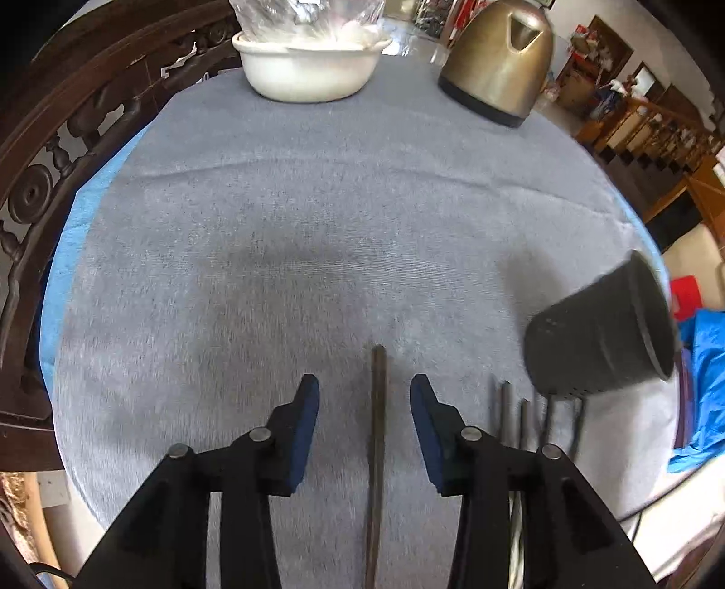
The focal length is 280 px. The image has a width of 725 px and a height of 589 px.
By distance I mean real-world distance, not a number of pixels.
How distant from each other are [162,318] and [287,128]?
0.199 meters

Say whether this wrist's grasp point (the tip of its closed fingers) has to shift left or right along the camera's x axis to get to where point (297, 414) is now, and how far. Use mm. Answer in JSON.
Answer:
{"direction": "left", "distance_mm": 22}

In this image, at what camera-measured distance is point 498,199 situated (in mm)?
225

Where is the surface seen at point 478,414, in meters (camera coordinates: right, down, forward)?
(0.071, 0.063, 0.150)

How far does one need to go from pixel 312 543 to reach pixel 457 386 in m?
0.125

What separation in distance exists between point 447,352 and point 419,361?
19 mm

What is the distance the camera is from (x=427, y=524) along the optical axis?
0.122 m

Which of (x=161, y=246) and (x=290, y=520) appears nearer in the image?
(x=290, y=520)

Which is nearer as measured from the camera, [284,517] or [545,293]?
[284,517]

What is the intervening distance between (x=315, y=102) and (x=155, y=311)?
0.862ft

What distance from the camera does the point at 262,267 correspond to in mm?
161

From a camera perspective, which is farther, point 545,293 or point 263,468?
point 545,293

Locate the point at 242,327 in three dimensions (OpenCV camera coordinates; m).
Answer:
(-0.067, 0.009, 0.146)

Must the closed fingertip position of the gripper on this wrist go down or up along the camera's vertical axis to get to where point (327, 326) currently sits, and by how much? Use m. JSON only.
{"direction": "up", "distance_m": 0.026}

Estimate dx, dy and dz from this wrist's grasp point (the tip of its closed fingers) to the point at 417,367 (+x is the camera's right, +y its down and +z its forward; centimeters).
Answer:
(3.2, -0.2, 2.5)

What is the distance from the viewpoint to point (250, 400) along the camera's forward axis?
0.437 ft

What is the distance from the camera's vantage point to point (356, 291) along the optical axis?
6.53 inches

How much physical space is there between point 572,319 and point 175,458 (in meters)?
0.192

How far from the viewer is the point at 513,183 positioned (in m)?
0.244

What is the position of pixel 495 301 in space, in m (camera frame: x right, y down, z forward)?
(0.095, -0.007, 0.182)

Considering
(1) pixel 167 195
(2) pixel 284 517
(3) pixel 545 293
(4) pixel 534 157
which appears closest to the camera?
(2) pixel 284 517

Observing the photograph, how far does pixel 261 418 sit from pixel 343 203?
0.493ft

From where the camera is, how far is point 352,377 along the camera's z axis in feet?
0.483

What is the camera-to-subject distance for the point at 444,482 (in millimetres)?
65

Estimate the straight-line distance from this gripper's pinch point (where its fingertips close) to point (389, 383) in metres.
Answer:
0.025

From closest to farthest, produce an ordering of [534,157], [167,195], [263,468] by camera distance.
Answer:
1. [263,468]
2. [167,195]
3. [534,157]

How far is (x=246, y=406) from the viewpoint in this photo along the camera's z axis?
0.132 m
